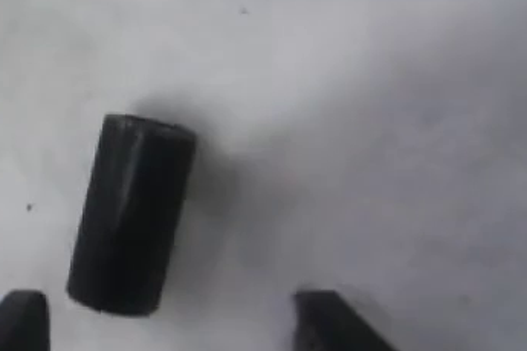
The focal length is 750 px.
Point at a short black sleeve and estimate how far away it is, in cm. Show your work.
Position in the image: (130, 214)
Edge pixels: (109, 312), (153, 120)
Size in the image = √((153 - 109)² + (312 - 120)²) = 197 px
Physical size ≈ 3.4 cm
Depth = focal length · physical size / size in the image = 750 · 3.4 / 197 = 12.9 cm
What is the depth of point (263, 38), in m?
0.137
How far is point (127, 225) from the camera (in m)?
0.130
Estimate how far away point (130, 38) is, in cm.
14.4
